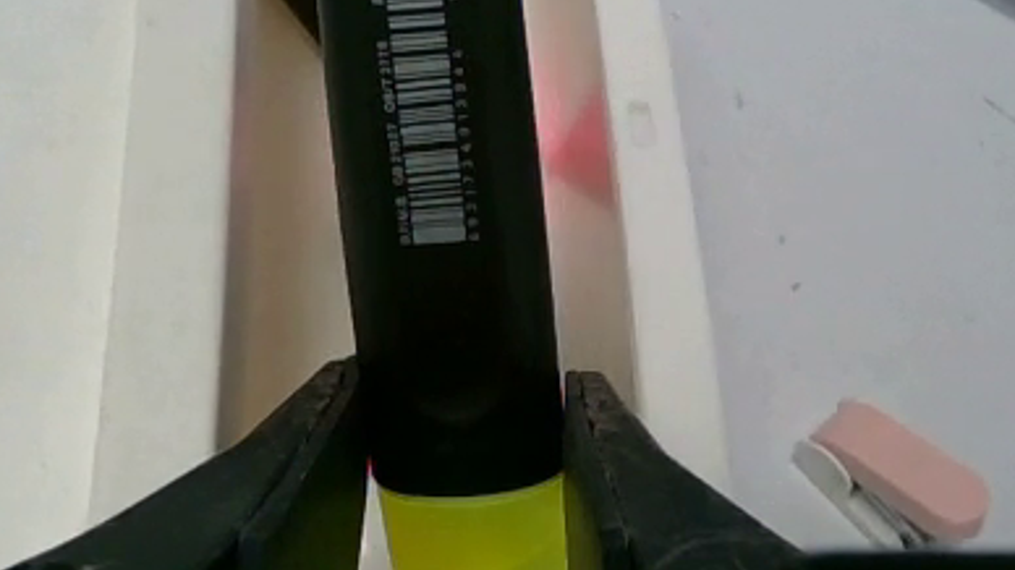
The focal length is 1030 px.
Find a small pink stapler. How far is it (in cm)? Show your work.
Position in the image: (903, 490)
Opposite edges: (811, 434), (972, 536)
Size in the image = √((972 − 811)² + (536 − 434)²) = 191 px
Physical size ≈ 6.3 cm
Depth = focal length × physical size ÷ size in the image = 1030 × 6.3 ÷ 191 = 34.0 cm
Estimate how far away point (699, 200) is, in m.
0.44
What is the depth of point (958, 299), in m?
0.43
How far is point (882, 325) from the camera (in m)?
0.43
